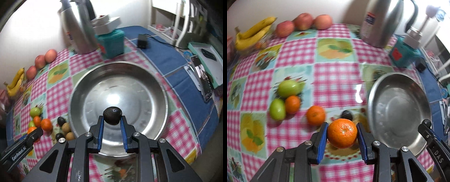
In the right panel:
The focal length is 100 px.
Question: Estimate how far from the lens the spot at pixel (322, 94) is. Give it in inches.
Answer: ~8.5 inches

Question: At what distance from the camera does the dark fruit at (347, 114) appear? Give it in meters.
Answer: ~0.184 meters

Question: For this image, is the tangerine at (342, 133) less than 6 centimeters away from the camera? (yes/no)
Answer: no

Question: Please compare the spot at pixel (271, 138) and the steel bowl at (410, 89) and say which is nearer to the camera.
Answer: the spot at pixel (271, 138)

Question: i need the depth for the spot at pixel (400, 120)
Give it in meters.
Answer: ~0.208 meters

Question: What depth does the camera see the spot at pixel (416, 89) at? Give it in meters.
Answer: ~0.229 meters

